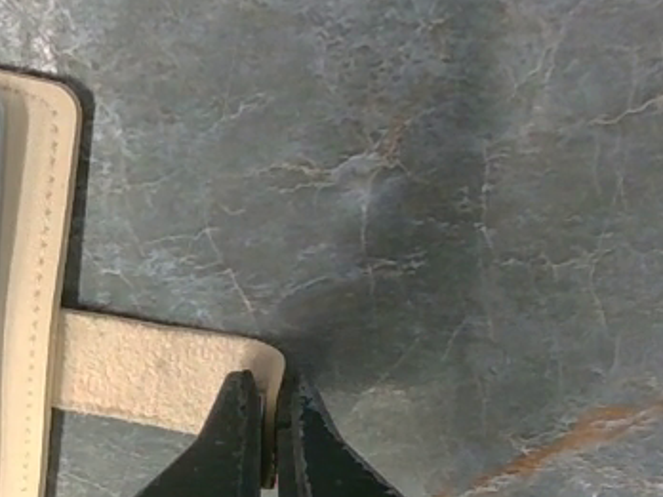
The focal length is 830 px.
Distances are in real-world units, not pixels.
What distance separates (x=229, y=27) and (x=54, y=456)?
0.090m

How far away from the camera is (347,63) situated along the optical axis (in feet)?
0.437

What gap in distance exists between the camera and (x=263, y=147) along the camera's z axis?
5.45 inches

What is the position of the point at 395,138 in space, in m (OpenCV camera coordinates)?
(0.010, -0.018, 0.137)

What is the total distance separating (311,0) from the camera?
0.426ft

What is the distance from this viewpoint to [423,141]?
137 mm

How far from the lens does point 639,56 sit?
0.132 metres

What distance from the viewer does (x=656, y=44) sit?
131mm

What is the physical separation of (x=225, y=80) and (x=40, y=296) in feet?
0.165

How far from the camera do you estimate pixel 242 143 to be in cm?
13.8

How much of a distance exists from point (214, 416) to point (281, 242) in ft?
0.123

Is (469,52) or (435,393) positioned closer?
(469,52)

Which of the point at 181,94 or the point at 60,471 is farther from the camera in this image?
the point at 60,471

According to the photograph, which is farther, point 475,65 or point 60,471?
point 60,471

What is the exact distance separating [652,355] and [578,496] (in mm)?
32

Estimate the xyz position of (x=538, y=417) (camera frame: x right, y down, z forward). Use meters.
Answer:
(0.038, 0.032, 0.155)

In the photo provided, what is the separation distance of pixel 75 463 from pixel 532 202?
0.332 ft

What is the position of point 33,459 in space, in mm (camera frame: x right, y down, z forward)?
(-58, 41, 155)

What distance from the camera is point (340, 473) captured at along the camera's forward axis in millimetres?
96

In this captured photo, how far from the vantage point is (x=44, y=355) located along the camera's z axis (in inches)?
5.79
